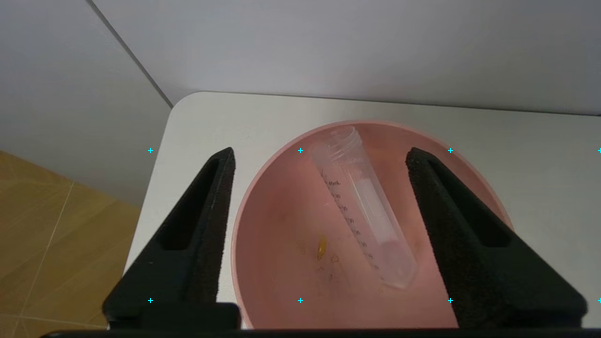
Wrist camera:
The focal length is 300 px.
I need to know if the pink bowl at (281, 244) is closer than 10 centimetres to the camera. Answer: No
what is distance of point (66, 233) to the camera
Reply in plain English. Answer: Roughly 102.2 centimetres from the viewpoint.
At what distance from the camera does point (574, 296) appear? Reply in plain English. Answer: It's 6.3 centimetres away.
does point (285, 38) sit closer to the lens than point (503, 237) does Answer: No
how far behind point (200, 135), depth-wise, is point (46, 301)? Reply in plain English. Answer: Roughly 68.1 centimetres.
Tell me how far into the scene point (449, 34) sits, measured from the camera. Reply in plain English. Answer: Somewhere near 19.6 centimetres.
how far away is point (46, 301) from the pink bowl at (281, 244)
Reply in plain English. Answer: Looks like 114.5 centimetres.
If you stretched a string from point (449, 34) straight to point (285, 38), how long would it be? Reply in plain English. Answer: They're about 10.9 centimetres apart.
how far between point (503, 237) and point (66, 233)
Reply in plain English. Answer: Roughly 127.9 centimetres.
